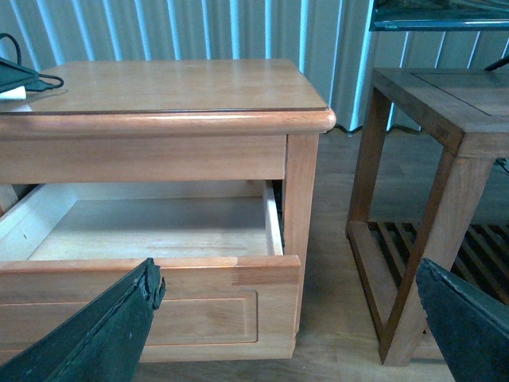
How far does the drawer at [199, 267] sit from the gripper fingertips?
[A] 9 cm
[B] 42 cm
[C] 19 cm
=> [C] 19 cm
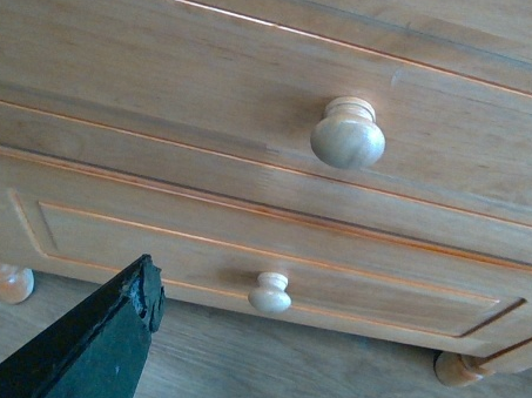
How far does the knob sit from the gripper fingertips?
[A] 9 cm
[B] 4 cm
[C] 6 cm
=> [C] 6 cm
